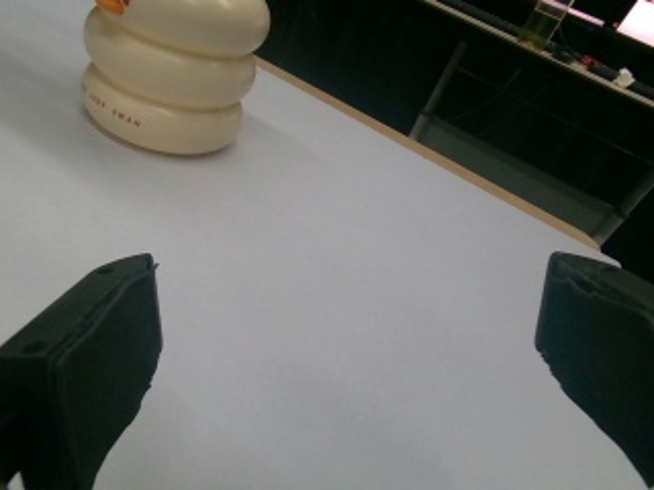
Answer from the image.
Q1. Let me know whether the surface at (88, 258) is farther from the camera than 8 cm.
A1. yes

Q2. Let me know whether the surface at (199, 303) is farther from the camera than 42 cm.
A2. no

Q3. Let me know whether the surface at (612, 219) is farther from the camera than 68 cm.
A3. yes

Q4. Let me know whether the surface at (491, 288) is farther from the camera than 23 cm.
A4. yes

